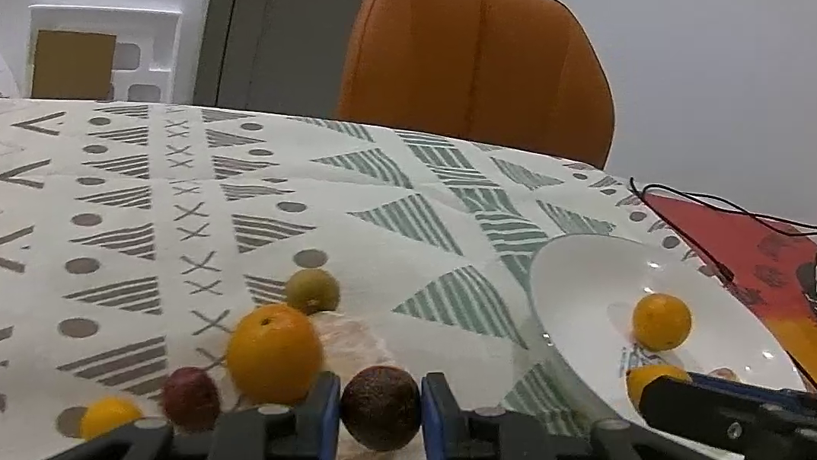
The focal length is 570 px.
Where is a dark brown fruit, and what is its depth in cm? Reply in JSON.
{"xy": [379, 404], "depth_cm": 13.4}
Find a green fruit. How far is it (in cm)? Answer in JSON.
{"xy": [311, 291], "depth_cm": 27.6}
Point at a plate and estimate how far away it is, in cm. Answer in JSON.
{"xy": [586, 281], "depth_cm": 35.5}
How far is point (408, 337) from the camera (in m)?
0.29
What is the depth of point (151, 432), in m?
0.09
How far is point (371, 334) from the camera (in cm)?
26.3
